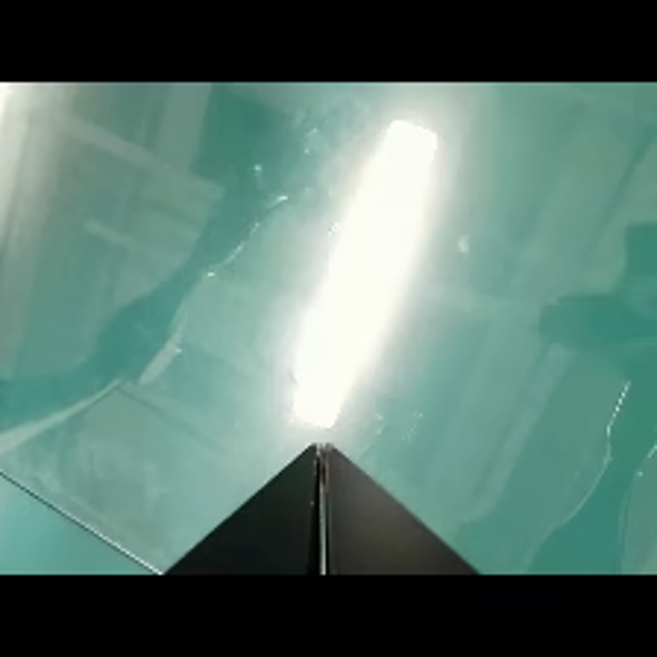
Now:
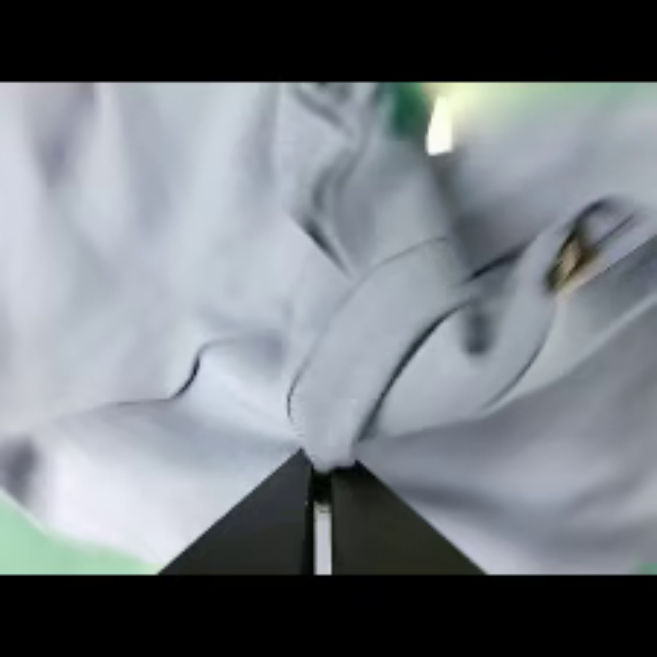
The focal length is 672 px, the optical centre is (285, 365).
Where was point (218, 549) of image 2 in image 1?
on the gripper
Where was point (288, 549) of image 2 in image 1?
on the gripper
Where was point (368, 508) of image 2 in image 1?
on the gripper
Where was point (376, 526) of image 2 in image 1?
on the gripper
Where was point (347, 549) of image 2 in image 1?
on the gripper
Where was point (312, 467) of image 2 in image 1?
on the gripper
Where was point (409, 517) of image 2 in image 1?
on the gripper
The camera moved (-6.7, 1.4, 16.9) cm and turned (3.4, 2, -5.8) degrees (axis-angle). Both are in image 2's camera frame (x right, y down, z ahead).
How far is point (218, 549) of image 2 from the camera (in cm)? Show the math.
Match in image 1: it moves with the camera, so can't triangulate
Depth by eye ≈ 11.2 cm
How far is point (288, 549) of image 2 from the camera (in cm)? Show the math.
Match in image 1: it moves with the camera, so can't triangulate
Depth by eye ≈ 11.6 cm
